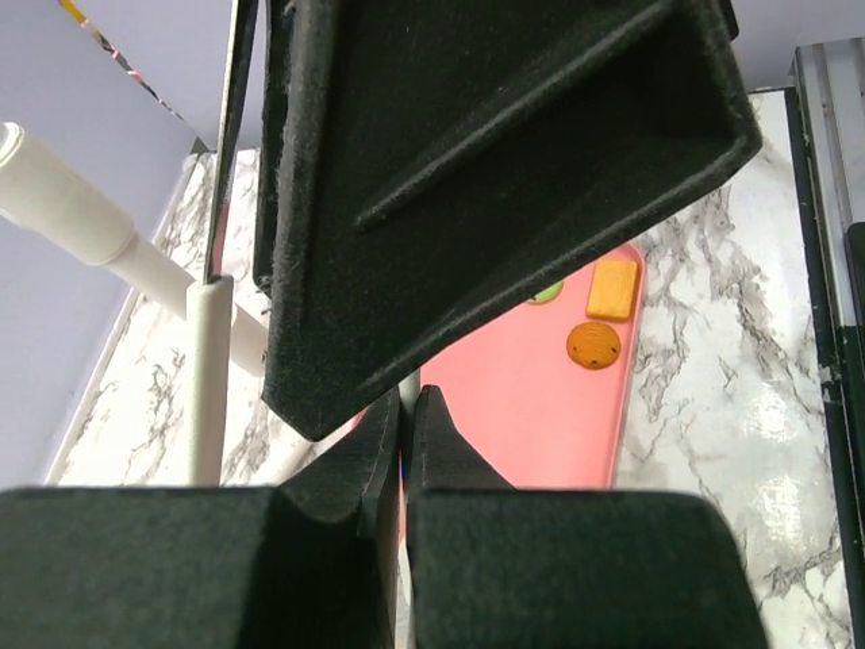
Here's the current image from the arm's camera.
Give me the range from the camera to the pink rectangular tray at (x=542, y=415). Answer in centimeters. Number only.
43.2
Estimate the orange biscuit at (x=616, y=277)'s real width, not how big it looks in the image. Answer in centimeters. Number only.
3.7
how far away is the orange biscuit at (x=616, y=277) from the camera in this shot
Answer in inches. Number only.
17.9
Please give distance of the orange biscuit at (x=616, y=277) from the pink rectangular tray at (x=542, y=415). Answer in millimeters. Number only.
136
